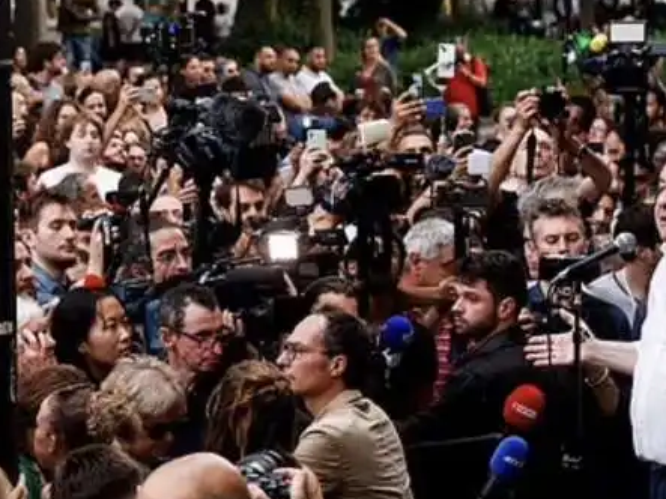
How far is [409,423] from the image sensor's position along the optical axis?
821cm

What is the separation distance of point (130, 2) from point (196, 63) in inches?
1161

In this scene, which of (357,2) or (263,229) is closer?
(263,229)

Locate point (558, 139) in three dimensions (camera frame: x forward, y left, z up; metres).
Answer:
(13.47, -1.35, 0.66)

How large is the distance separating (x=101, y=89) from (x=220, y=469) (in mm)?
13193

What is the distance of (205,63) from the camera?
20550mm

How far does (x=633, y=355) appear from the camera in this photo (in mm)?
8047

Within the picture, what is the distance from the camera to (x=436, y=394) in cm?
876

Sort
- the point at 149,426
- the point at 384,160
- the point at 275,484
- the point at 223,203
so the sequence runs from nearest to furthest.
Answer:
the point at 275,484, the point at 149,426, the point at 384,160, the point at 223,203

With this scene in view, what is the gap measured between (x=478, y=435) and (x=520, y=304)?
2.34 feet

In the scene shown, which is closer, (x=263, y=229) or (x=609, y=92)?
(x=263, y=229)

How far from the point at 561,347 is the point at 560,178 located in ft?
13.3

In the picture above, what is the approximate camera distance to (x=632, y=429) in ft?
26.8

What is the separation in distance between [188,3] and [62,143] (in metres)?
28.4

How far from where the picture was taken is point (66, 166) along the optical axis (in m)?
14.3

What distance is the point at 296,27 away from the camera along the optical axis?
35245 millimetres

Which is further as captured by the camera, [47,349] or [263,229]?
[263,229]

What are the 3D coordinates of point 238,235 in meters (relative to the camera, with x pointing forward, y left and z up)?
(11.62, 0.49, 0.07)

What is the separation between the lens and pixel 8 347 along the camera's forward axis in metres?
7.09

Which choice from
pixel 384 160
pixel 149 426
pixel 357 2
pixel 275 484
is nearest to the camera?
pixel 275 484

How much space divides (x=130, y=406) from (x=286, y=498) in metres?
1.83

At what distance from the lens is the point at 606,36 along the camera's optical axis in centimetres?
1424

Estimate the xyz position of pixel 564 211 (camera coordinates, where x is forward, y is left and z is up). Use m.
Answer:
(10.35, -1.06, 0.18)
